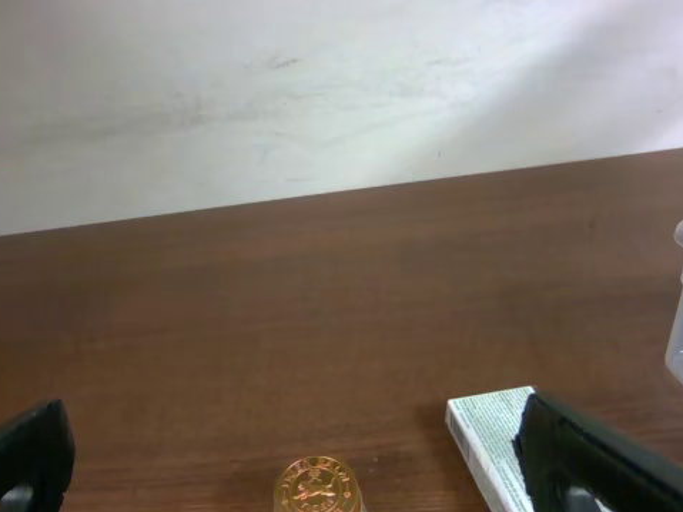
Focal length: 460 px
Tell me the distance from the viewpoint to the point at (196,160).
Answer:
595 mm
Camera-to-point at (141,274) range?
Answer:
493 mm
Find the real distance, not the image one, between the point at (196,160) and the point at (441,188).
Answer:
318 mm
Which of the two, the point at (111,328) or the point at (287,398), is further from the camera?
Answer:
The point at (111,328)
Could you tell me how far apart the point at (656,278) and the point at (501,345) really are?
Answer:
157 mm
